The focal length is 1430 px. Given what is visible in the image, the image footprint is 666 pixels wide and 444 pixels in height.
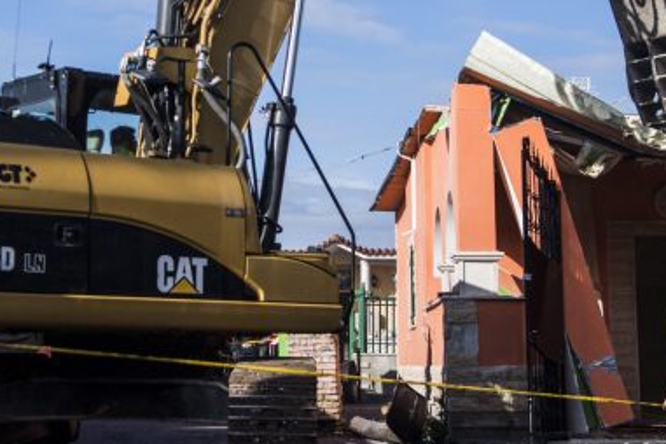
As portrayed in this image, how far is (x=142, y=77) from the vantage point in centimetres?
909

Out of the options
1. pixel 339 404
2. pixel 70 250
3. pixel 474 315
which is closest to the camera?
pixel 70 250

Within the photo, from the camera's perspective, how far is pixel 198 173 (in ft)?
28.8

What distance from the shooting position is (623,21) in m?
14.5

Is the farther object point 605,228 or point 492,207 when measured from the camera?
point 605,228

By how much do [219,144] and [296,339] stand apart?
10.6 metres

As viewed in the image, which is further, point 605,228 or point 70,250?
point 605,228

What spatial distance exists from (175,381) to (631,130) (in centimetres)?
676

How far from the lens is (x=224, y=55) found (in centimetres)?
1004

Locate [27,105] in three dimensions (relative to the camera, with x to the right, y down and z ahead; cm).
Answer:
(-202, -76, 927)

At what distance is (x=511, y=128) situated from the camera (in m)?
14.8

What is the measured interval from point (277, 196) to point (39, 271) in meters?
1.83

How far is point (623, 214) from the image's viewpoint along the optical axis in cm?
1769

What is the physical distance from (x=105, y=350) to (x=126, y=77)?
1757 mm

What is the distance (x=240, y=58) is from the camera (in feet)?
32.9

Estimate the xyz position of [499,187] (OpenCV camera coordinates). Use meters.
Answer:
(1.73, -0.37, 15.15)

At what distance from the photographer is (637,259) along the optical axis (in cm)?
1799

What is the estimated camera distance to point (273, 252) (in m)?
9.08

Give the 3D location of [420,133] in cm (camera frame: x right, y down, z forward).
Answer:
(112, -114, 1854)

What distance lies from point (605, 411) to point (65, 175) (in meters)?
8.07

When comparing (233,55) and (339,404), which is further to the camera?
(339,404)

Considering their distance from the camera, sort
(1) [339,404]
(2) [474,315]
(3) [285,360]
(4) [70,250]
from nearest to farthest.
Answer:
1. (4) [70,250]
2. (3) [285,360]
3. (2) [474,315]
4. (1) [339,404]

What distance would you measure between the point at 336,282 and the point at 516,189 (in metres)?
5.90
